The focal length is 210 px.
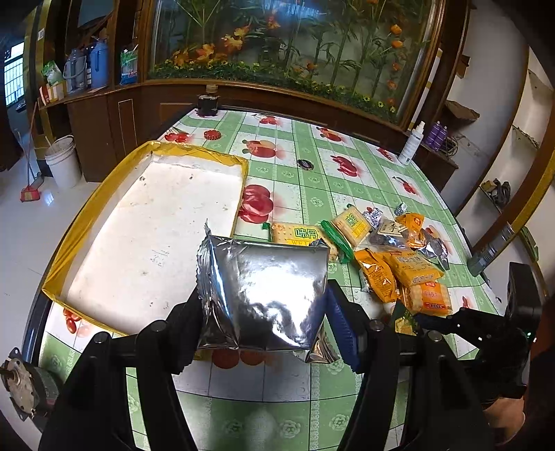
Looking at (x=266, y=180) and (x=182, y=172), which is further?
(x=266, y=180)

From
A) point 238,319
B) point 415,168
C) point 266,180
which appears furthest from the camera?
point 415,168

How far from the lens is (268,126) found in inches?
21.65

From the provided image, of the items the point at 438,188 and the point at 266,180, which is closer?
the point at 266,180

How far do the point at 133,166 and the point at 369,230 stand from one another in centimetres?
39.2

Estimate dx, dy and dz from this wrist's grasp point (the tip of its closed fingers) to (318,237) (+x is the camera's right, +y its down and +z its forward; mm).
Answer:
(66, -23, 140)

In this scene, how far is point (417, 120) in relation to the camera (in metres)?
1.218

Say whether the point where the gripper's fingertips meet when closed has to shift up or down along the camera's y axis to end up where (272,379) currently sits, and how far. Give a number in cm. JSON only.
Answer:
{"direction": "down", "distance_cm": 10.6}

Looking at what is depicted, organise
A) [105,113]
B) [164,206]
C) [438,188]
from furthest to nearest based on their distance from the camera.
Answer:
[438,188]
[105,113]
[164,206]

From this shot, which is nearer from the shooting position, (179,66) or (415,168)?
(415,168)

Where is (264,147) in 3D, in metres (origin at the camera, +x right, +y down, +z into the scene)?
(-0.005, -0.178, 0.453)

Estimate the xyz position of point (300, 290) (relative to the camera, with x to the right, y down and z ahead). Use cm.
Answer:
(1.6, 3.1, 10.1)

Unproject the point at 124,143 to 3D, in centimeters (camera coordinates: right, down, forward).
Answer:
(-98.8, -58.3, 115.2)

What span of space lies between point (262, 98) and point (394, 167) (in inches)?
35.01

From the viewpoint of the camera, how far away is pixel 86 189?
47.69 inches

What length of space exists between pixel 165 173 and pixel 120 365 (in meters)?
0.323

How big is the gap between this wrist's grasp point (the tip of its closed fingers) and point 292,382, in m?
0.119

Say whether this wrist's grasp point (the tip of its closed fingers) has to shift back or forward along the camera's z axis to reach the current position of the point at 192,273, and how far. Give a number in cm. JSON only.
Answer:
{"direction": "forward", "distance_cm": 9.2}

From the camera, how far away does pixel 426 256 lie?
301mm

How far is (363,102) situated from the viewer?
113.8 cm

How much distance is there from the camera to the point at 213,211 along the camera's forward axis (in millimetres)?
290

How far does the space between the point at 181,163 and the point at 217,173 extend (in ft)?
0.220

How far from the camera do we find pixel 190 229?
262 mm

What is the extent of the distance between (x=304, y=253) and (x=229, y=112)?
0.613m

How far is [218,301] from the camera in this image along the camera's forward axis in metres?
0.096

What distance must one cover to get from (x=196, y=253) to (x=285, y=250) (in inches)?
6.41

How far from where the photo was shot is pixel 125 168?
261mm
